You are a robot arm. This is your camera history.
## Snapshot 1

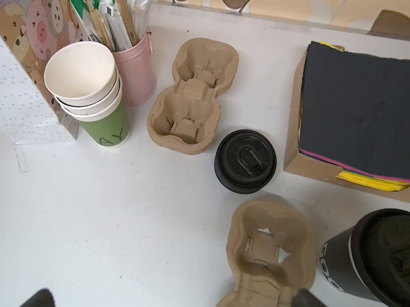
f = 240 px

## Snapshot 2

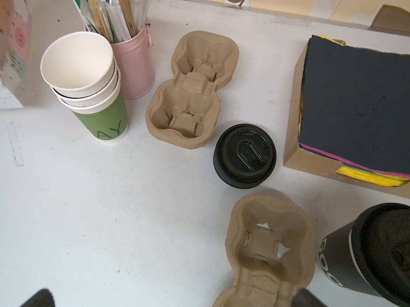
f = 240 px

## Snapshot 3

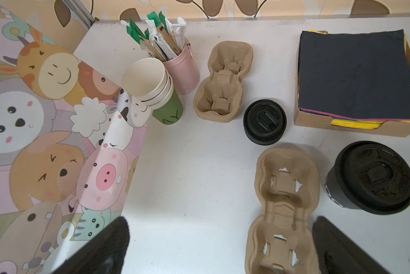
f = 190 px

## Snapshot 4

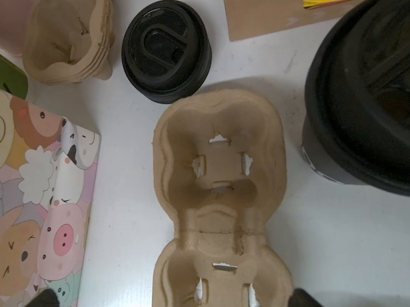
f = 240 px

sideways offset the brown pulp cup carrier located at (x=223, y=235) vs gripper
Right 41 mm.
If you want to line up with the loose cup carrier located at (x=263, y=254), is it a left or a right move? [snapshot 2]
Right.
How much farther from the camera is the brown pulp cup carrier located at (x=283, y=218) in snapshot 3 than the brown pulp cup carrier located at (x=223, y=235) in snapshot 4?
119 mm.
